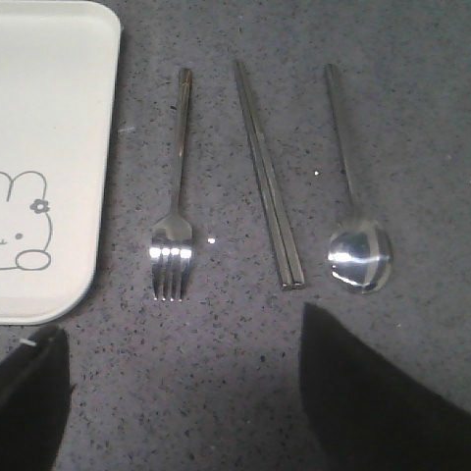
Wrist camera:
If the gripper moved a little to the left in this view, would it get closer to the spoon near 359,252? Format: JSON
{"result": "no"}
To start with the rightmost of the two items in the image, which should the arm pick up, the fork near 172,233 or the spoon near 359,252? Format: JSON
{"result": "the spoon"}
